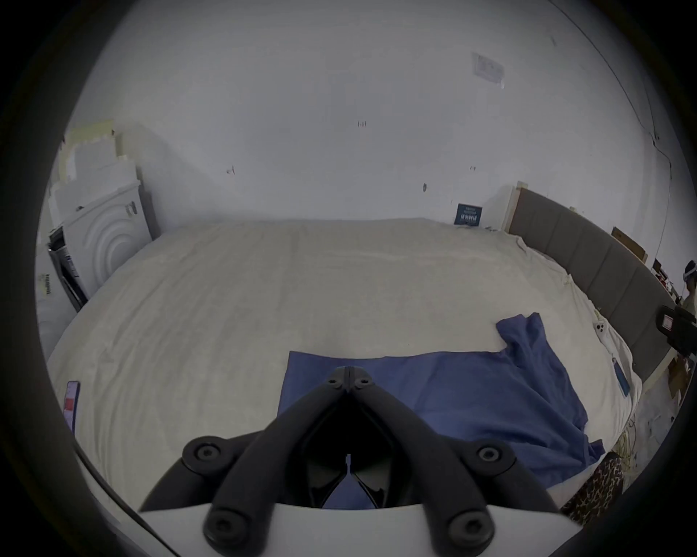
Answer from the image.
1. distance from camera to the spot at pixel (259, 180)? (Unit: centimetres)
87.3
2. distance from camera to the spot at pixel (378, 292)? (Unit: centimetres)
49.7
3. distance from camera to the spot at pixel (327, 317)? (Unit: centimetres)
42.1
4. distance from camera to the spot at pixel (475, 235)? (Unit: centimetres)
87.4
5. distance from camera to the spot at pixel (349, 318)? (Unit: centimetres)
42.2
